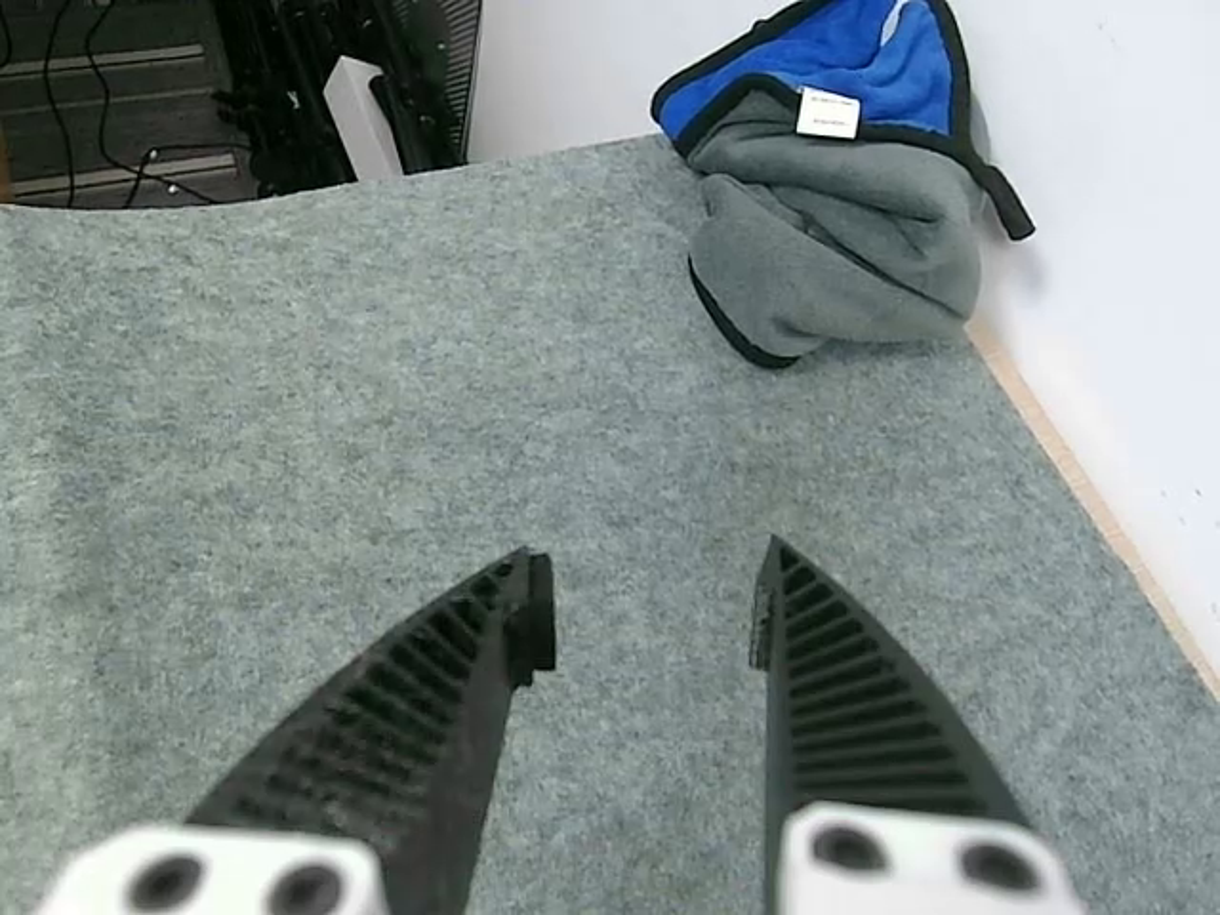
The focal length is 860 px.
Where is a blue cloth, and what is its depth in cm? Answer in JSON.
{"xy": [835, 52], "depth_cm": 36.4}
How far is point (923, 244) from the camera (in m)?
0.35
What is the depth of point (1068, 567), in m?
0.35
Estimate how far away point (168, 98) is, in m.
1.14
